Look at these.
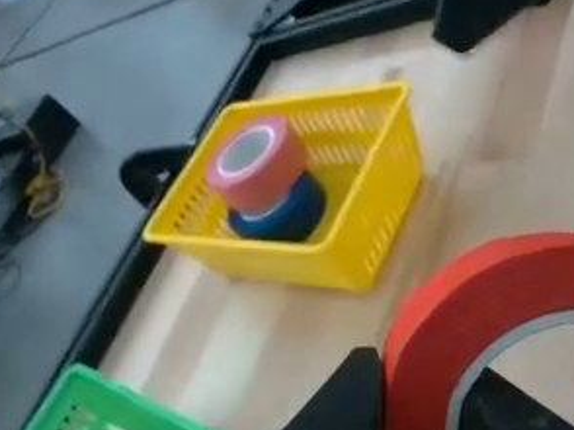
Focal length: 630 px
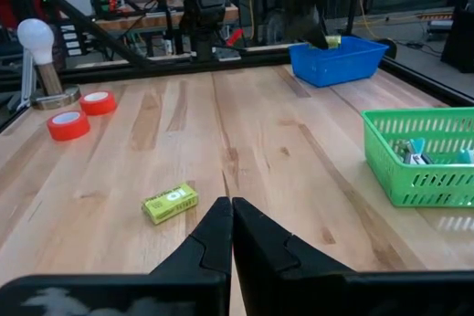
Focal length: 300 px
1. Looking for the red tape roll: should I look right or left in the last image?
left
